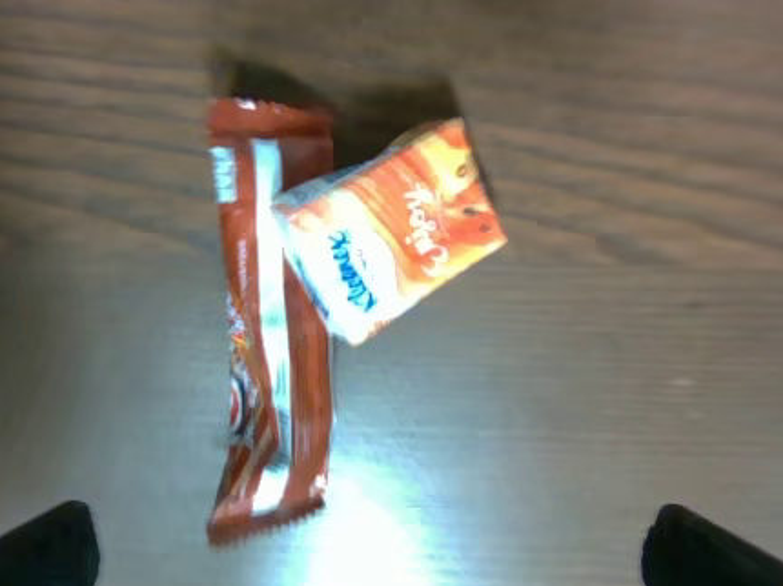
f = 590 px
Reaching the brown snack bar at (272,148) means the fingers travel 1 inch left, 1 inch up and 6 inches forward.
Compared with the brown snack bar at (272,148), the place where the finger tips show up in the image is lower.
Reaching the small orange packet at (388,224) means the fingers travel 0 inches right, 1 inch up and 5 inches forward.
